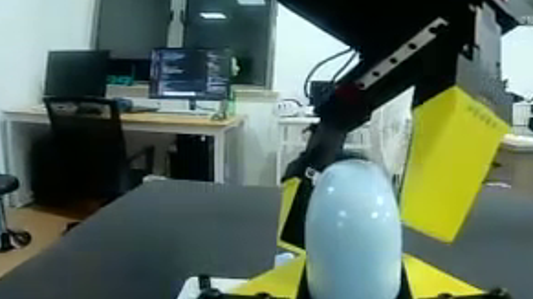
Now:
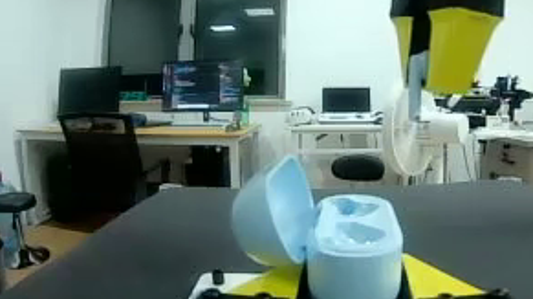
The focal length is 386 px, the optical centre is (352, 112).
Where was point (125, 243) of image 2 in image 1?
[108, 239]
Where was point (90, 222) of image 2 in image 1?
[73, 208]
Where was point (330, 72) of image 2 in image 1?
[318, 65]
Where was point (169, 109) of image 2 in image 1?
[156, 95]
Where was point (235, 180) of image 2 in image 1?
[219, 170]
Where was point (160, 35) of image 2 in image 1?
[150, 20]
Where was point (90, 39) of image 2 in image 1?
[80, 21]
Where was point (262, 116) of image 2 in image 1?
[249, 106]
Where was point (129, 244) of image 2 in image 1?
[111, 241]
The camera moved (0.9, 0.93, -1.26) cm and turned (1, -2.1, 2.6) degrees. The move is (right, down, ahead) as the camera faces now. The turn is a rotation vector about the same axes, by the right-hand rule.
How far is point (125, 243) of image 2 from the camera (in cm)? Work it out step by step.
In image 1: (108, 239)
Lens distortion: too large to triangulate
Estimated depth ≈ 37.0 cm
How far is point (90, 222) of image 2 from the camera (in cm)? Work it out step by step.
In image 1: (73, 208)
Lens distortion: too large to triangulate
Estimated depth ≈ 207.1 cm
